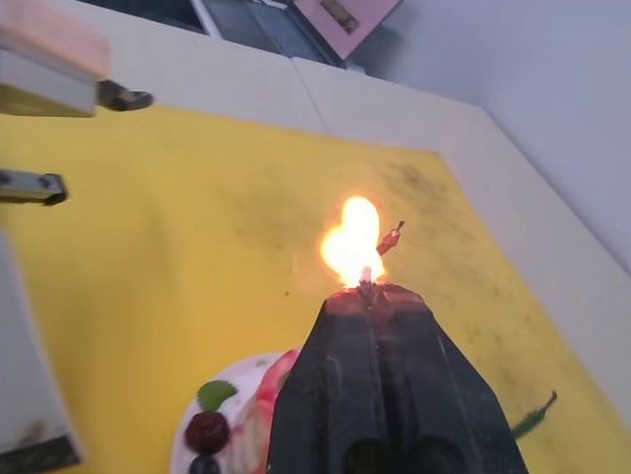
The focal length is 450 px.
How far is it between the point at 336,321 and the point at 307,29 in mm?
1163

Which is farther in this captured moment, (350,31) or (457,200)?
(350,31)

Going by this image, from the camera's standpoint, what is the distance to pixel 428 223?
0.452 metres

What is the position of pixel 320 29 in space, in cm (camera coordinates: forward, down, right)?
(109.2, -49.8, 1.3)

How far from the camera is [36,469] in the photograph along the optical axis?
0.164 m

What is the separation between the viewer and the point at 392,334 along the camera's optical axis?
0.242 feet

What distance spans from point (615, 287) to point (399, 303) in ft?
1.930

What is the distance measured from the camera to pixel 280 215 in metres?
0.367

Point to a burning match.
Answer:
(366, 279)

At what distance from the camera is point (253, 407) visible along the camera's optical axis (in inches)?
7.31

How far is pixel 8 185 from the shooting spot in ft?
0.595

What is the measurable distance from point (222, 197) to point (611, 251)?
56.3cm

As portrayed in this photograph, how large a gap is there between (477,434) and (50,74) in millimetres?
173

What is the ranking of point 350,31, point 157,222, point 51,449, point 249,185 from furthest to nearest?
point 350,31 > point 249,185 > point 157,222 > point 51,449

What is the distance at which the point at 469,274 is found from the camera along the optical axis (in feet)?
1.365

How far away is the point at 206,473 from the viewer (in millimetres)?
192

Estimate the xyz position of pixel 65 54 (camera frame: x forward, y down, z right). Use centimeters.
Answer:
(16.2, -6.4, -8.8)

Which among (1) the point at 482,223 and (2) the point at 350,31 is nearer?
(1) the point at 482,223
